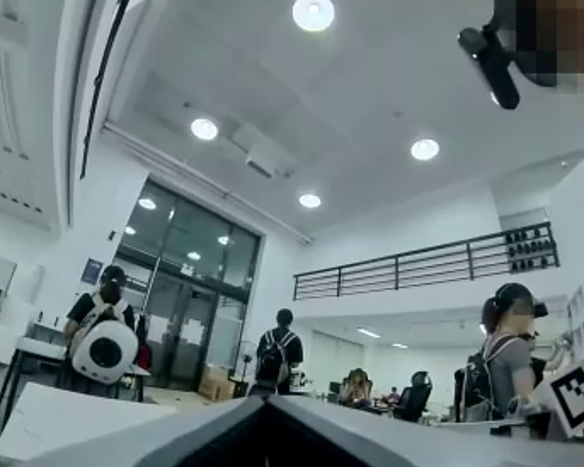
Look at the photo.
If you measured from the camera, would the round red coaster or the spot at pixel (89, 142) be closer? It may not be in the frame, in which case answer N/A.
N/A
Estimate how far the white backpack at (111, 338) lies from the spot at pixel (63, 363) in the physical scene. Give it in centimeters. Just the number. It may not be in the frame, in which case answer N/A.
54
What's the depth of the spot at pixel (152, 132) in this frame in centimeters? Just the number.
539
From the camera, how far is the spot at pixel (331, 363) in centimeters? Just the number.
711
